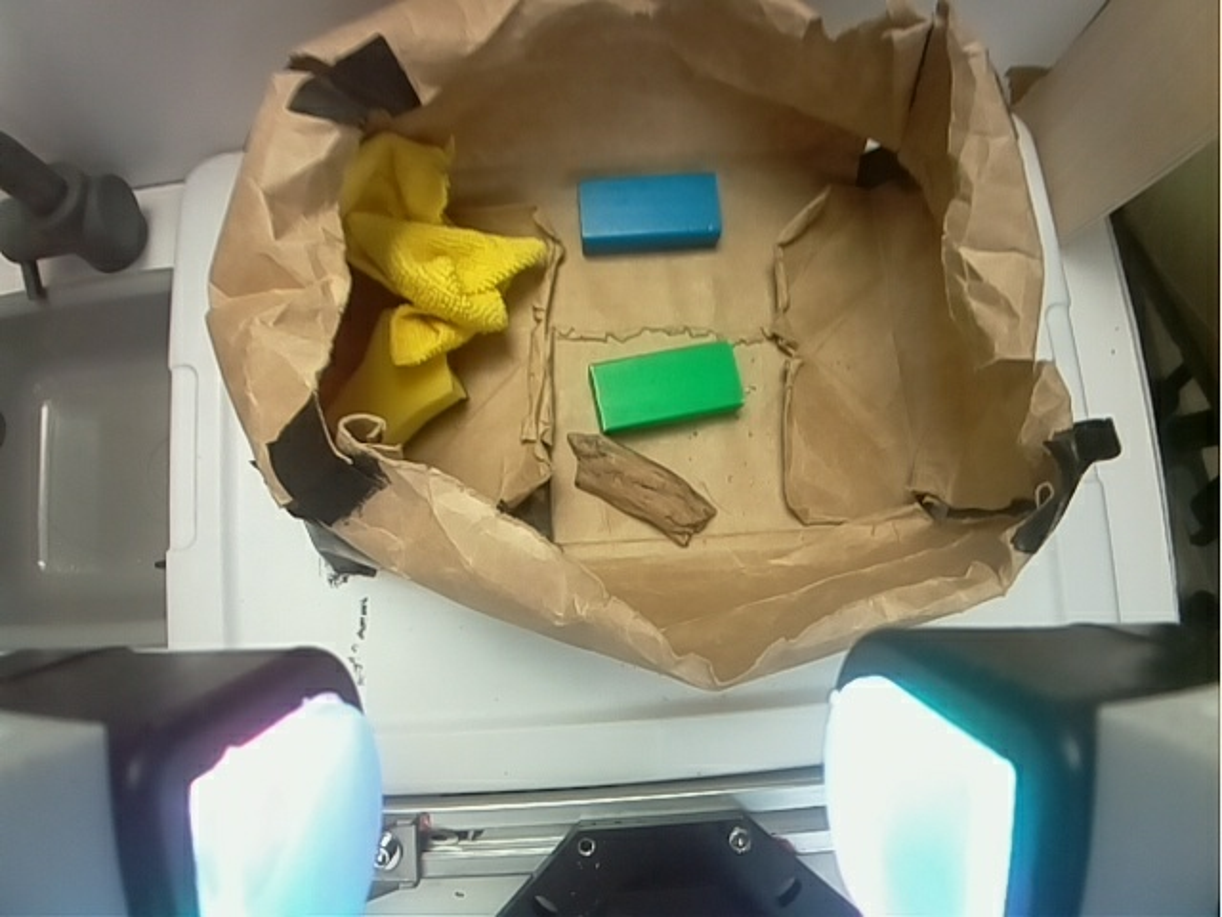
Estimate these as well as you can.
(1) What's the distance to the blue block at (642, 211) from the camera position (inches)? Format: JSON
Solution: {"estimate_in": 10.7}
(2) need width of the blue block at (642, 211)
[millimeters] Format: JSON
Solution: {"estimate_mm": 34}
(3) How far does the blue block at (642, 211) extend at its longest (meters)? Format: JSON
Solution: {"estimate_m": 0.060}
